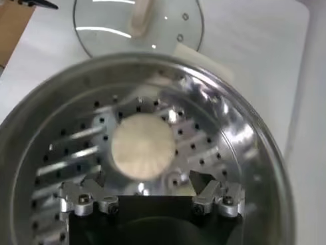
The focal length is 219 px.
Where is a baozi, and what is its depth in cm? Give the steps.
Position in the image: (142, 147)
Edges: (138, 181), (145, 112)
Span in pixels = √((145 − 138)² + (181 − 112)²) = 69 px
Real span ≈ 8.0 cm
Distance = focal length × real span ÷ span in pixels = 219 × 8.0 ÷ 69 = 25.4 cm
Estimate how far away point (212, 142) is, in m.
0.281
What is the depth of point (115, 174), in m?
0.266
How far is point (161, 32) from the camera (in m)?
0.470
